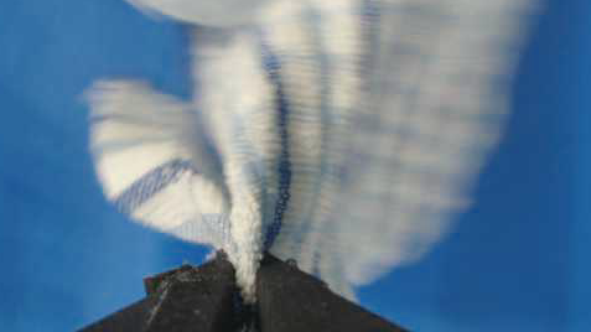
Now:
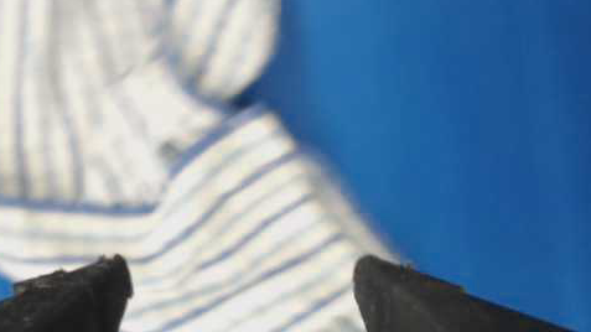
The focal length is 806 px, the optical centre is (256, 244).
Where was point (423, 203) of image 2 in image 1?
out of view
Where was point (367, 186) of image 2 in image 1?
out of view
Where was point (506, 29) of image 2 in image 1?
out of view
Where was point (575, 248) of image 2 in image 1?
out of view
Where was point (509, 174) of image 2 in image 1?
out of view
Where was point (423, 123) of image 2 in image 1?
out of view
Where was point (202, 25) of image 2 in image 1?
out of view
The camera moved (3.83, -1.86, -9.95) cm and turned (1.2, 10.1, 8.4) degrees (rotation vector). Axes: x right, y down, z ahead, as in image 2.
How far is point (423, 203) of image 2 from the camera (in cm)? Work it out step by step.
Same point in image 1: out of view, so can't triangulate
Depth: about 43.6 cm
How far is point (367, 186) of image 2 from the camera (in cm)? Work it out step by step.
Same point in image 1: out of view, so can't triangulate
Depth: about 43.2 cm
